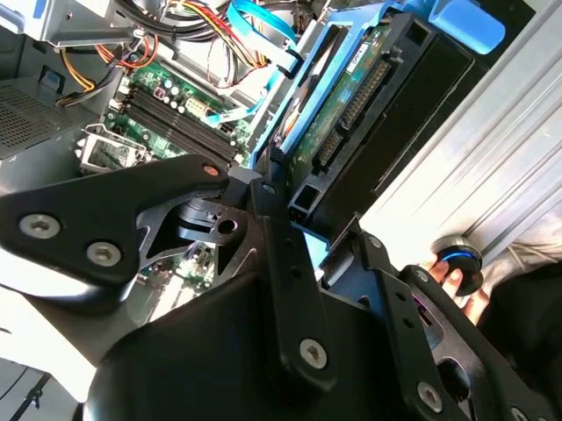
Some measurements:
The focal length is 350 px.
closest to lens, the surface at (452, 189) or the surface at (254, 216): the surface at (254, 216)
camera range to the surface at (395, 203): 44.1 centimetres
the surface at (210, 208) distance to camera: 11.0 centimetres
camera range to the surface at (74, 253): 6.5 centimetres
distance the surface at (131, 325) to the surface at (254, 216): 4.7 centimetres
